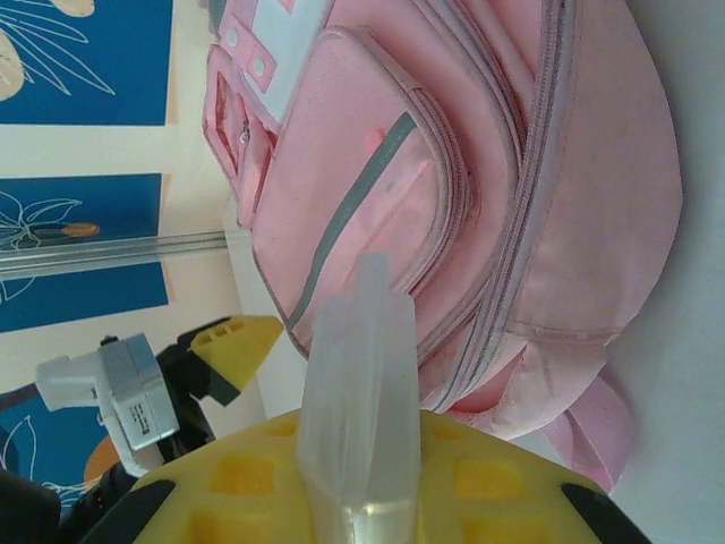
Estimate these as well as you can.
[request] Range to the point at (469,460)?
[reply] 0.071 meters from the camera.
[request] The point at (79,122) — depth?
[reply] Close to 0.574 meters.
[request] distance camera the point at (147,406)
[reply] The depth is 0.204 meters.
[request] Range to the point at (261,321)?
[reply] Maybe 0.320 meters.
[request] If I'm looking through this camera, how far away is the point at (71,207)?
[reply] 0.750 meters or so.
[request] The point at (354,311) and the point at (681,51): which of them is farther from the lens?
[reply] The point at (681,51) is farther.
